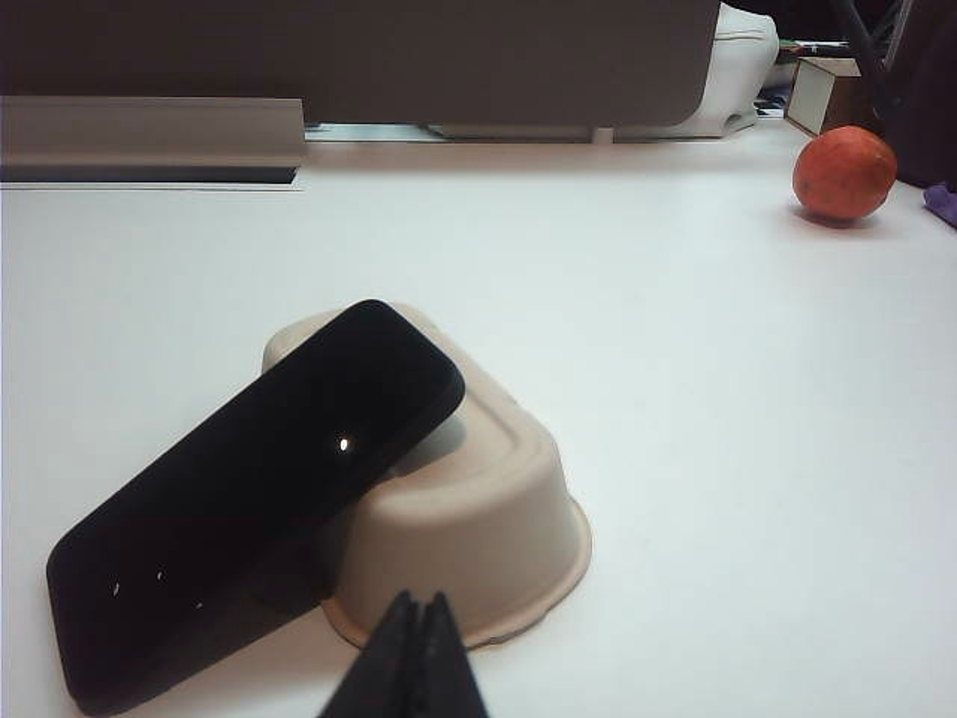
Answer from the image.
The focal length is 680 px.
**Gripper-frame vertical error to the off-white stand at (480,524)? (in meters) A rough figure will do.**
Down 0.09 meters.

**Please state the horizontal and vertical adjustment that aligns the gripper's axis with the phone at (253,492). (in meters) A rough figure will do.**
Left 0.08 meters; down 0.09 meters.

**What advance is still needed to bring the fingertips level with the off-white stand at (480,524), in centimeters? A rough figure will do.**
Around 11 centimeters.

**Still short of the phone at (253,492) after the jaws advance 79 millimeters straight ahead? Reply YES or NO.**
YES.

